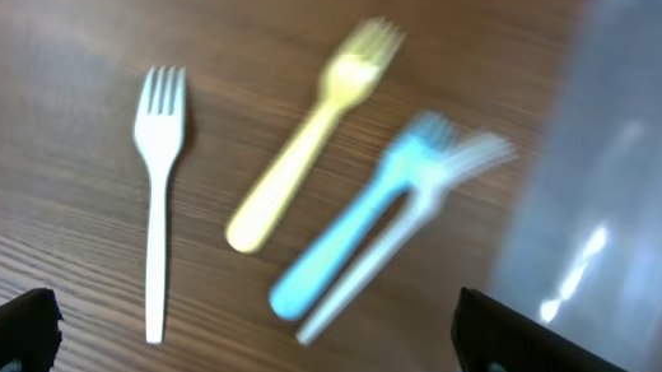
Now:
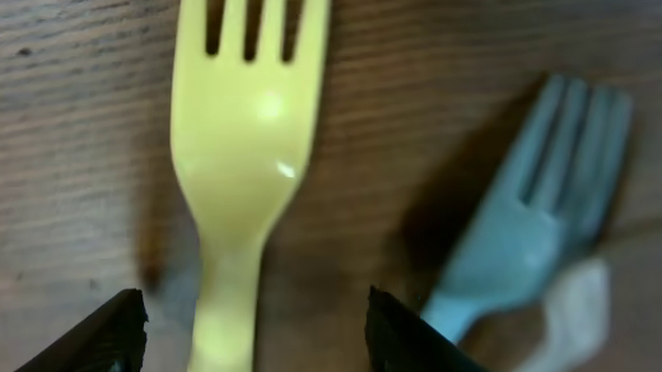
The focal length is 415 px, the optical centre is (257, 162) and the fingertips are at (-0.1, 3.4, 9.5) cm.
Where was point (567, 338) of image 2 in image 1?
[427, 199]
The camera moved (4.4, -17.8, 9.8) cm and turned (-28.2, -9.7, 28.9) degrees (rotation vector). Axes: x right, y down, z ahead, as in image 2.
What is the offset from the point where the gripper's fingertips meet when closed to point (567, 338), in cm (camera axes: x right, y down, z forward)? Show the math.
In image 1: (427, 199)
Lens distortion: small
Corrected for the turn = (427, 199) rotated by (28.2, 9.7, -28.9) degrees = (484, -149)
Shift in y = -149 - 338 = -487 px
Pixels from centre = -149 - 162 = -311 px
Depth = (focal length * move down - pixels from centre * move ahead) / shift = (415 * (-17.8) - (-311) * 9.8) / (-487) = (-7387 - (-3047.8)) / (-487) = -4339.2 / (-487) = 8.9 cm
Right of the camera = (x - centre x) * depth / focal length = (567 - 257) * 8.9 / 415 = 6.6 cm
Down from the camera = (y - centre y) * depth / focal length = (338 - 162) * 8.9 / 415 = 3.8 cm
Offset = (right, down, depth) - fingertips = (6.6, 3.8, 8.9) - (-0.1, 3.4, 9.5) = (6.7, 0.4, -0.6) cm
Is that point where the fingertips would close? no
